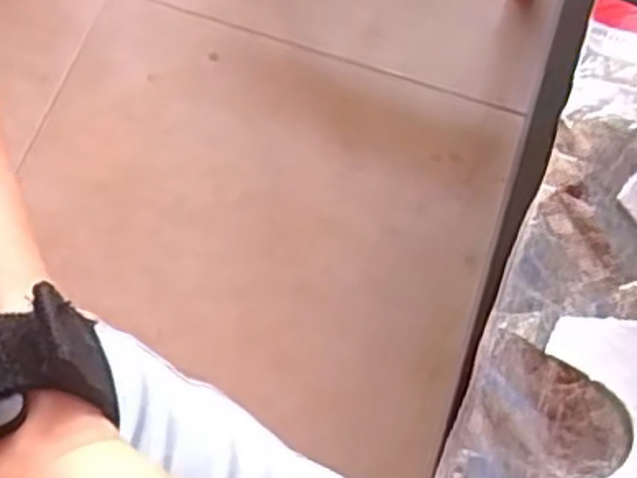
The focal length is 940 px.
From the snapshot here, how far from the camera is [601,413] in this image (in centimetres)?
28.9

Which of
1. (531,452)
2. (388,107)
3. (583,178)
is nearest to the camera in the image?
(531,452)

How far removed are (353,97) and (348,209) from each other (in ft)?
0.49

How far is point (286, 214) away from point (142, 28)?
308mm

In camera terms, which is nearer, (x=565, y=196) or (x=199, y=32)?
(x=565, y=196)

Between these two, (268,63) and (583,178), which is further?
(268,63)

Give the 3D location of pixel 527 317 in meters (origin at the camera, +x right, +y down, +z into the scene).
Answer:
(0.065, 0.024, 0.297)

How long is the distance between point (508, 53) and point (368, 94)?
0.633 feet

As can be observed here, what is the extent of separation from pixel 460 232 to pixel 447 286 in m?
0.07

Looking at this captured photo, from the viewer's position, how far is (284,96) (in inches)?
45.09

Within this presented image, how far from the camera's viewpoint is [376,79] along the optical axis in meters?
1.15

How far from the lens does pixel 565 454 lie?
0.940 feet

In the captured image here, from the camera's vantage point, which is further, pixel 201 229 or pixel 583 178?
pixel 201 229

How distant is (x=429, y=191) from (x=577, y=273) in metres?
0.80

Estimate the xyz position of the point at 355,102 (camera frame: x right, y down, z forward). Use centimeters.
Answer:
(4.5, -16.7, 114.1)

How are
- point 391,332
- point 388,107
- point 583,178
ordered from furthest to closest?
1. point 388,107
2. point 391,332
3. point 583,178

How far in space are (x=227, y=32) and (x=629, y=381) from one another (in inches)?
38.08

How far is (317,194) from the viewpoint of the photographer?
3.595 feet

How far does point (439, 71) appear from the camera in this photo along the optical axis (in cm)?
117.0

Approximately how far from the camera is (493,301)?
29.8 cm

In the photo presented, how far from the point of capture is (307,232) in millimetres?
1085

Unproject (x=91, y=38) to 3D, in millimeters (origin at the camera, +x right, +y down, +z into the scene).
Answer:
(-287, -253, 1164)

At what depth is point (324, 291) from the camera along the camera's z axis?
106.1cm
